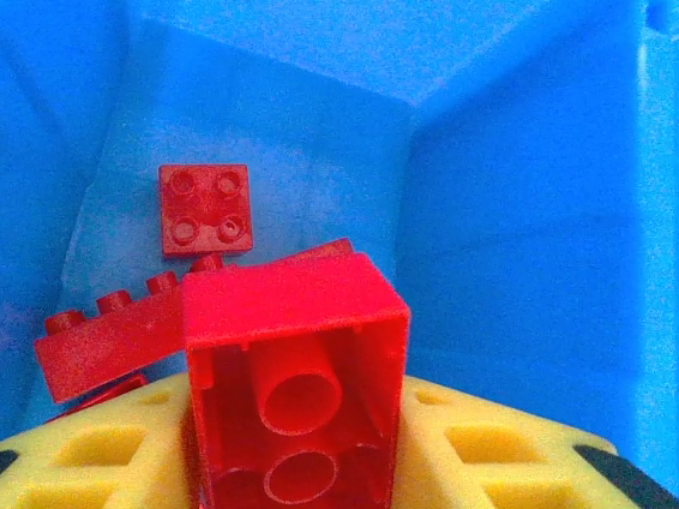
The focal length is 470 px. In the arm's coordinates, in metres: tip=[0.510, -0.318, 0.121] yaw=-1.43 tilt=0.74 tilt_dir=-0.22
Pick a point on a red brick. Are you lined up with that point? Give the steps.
Red brick: pixel (293, 342)
Where the gripper would land if lowered straight down: (292, 400)
Gap right in the picture ~ -0.008 m
Gap up in the picture ~ 0.011 m
Picture right, in the arm's axes = (cos(yaw), sin(yaw)) = (cos(-1.43), sin(-1.43)) = (0.140, -0.990)
Picture up, in the arm's axes = (-sin(yaw), cos(yaw)) = (0.990, 0.140)
Move = gap right * picture right + gap up * picture up = -0.008 * (0.140, -0.990) + 0.011 * (0.990, 0.140) = (0.010, 0.009) m
Goal = tip + move = (0.510, -0.318) + (0.010, 0.009) = (0.520, -0.309) m
Length of the move = sqrt(0.010**2 + 0.009**2) = 0.013 m
Lined up (within 0.02 m)? 0.013 < 0.02, so yes
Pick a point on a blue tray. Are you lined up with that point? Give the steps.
Blue tray: pixel (511, 173)
Where the gripper would land if lowered straight down: (292, 400)
Gap right in the picture ~ 0.079 m
Gap up in the picture ~ 0.061 m
Picture right, in the arm's axes = (cos(yaw), sin(yaw)) = (cos(-1.43), sin(-1.43)) = (0.140, -0.990)
Picture up, in the arm's axes = (-sin(yaw), cos(yaw)) = (0.990, 0.140)
Move = gap right * picture right + gap up * picture up = 0.079 * (0.140, -0.990) + 0.061 * (0.990, 0.140) = (0.071, -0.070) m
Goal = tip + move = (0.510, -0.318) + (0.071, -0.070) = (0.581, -0.388) m
Length of the move = sqrt(0.071**2 + (-0.070)**2) = 0.100 m
Lined up (within 0.02 m)? 0.100 >= 0.02, so no
